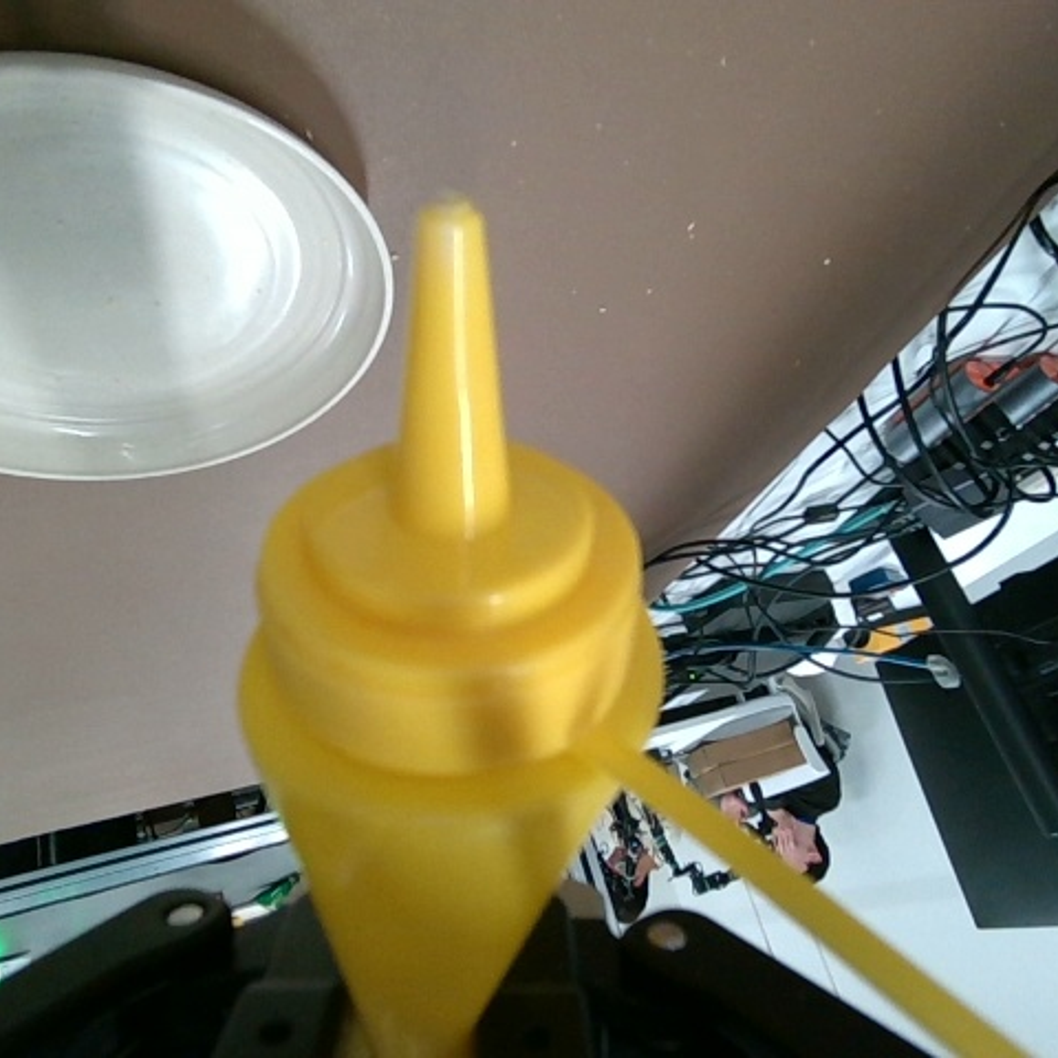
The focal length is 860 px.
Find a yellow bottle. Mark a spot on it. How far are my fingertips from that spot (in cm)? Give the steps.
Where the fingertips would meet: at (473, 843), depth ≈ 16.4 cm
Yellow bottle: at (459, 629), depth ≈ 8.1 cm
Forward = object depth - fingertip depth = 8.1 - 16.4 = -8.3 cm
Right of the fingertips ≈ 0.4 cm
Down from the fingertips ≈ -5.1 cm
Straight-line distance = sqrt(forward^2 + right^2 + down^2) = sqrt((-8.3)^2 + 0.4^2 + (-5.1)^2) = 9.7 cm
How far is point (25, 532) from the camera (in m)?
0.431
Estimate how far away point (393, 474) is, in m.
0.093
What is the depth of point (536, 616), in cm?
8.3
